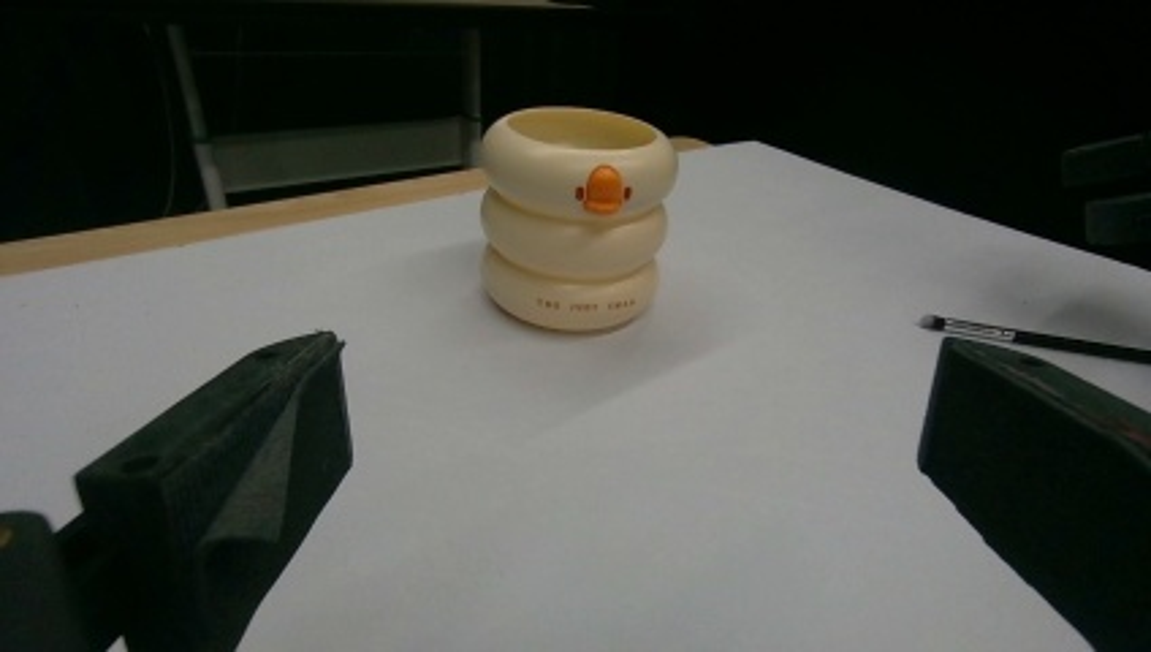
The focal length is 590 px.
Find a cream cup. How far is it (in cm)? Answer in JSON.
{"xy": [576, 207], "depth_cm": 27.4}
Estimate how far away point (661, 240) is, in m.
0.314
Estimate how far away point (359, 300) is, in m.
0.332
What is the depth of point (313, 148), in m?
1.624
